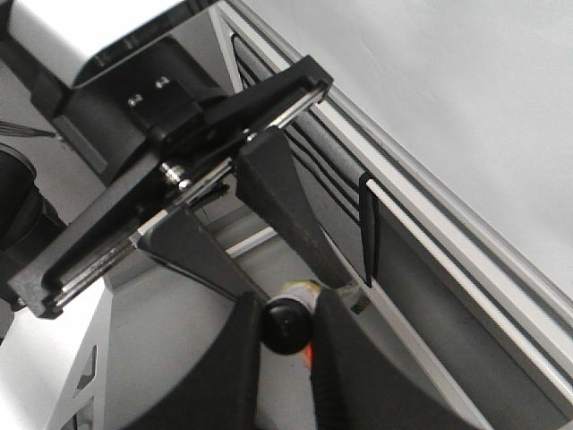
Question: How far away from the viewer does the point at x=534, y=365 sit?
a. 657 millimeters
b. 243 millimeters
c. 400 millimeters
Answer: c.

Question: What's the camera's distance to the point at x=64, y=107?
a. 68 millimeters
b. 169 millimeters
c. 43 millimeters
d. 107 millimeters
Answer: b.

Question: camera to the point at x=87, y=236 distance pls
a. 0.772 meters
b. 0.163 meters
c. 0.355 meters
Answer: b.

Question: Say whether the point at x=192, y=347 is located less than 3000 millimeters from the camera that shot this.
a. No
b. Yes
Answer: b.

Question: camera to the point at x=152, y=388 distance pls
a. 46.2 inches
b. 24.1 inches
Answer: a.

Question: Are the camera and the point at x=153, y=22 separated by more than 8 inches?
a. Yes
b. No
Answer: b.

